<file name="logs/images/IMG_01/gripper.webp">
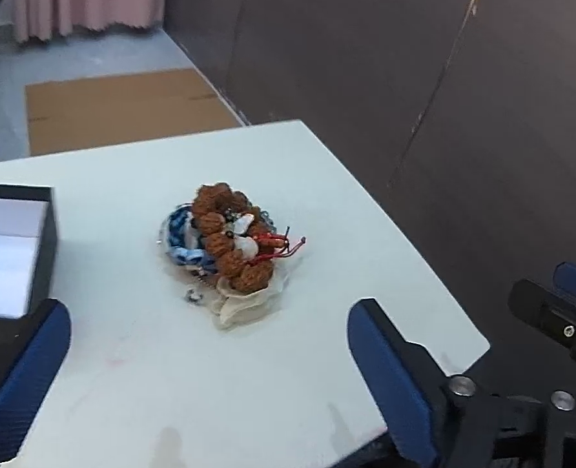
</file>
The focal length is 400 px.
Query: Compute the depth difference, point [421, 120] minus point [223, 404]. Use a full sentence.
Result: The distance from the camera to point [421, 120] exceeds that to point [223, 404] by 0.486 metres.
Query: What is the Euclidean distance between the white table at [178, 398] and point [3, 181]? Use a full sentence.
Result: The distance from the white table at [178, 398] to point [3, 181] is 0.262 metres.
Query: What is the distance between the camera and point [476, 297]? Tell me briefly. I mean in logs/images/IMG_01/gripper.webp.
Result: Point [476, 297] is at a depth of 0.716 metres.
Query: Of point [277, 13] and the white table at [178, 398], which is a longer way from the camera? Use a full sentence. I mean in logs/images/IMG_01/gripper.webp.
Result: Between point [277, 13] and the white table at [178, 398], the object deeper in the scene is point [277, 13].
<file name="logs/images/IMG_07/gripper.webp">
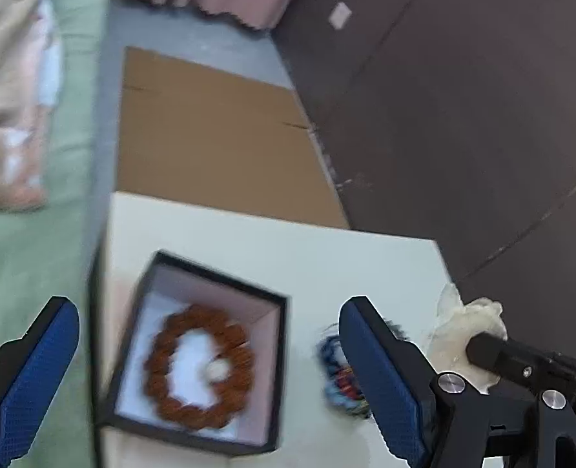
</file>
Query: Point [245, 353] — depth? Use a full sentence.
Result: In this image, the depth of point [245, 353] is roughly 0.288 metres.
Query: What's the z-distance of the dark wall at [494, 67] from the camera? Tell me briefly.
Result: The depth of the dark wall at [494, 67] is 0.799 metres.
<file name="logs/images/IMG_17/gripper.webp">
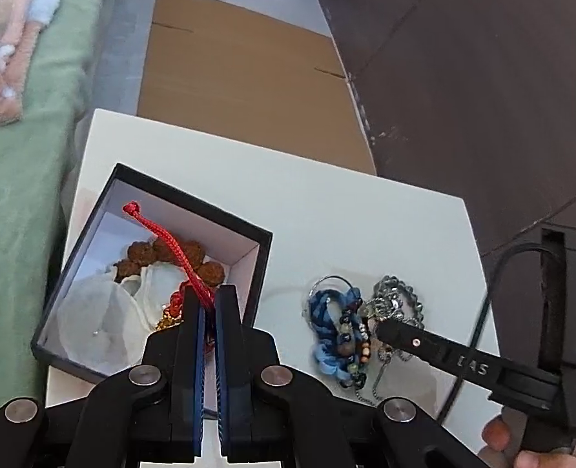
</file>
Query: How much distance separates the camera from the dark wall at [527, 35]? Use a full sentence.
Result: The dark wall at [527, 35] appears at a camera distance of 0.692 metres.
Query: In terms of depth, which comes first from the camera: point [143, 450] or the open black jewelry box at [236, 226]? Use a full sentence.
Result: Between the open black jewelry box at [236, 226] and point [143, 450], the nearer to the camera turns out to be point [143, 450].
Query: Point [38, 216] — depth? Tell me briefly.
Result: Point [38, 216] lies at roughly 0.230 metres from the camera.
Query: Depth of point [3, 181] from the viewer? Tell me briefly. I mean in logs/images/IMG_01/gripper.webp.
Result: Point [3, 181] appears at a camera distance of 0.306 metres.
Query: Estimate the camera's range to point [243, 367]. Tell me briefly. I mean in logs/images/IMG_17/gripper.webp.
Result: Looking through the camera, point [243, 367] is about 0.084 metres away.
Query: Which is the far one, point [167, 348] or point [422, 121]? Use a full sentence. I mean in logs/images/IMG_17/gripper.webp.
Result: Measured from the camera, the farther of point [167, 348] and point [422, 121] is point [422, 121].
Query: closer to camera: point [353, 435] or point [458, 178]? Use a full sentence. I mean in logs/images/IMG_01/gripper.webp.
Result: Out of point [353, 435] and point [458, 178], closest to the camera is point [353, 435].
